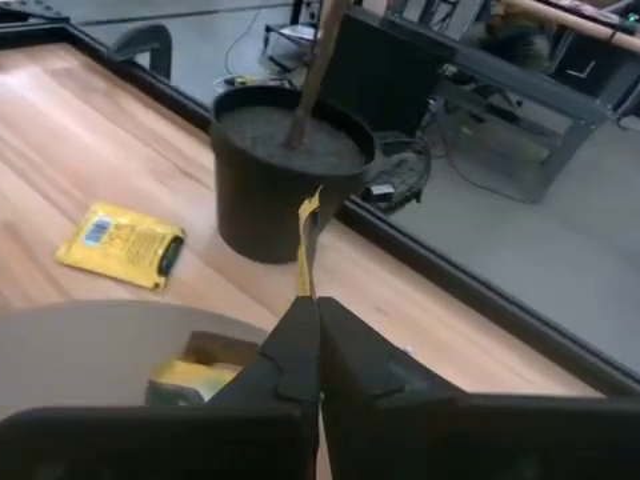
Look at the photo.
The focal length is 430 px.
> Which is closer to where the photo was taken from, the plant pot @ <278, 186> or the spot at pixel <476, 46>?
It looks like the plant pot @ <278, 186> is nearer.
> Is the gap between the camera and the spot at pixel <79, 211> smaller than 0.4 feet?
No.
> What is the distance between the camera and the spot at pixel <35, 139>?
Approximately 1.2 feet.
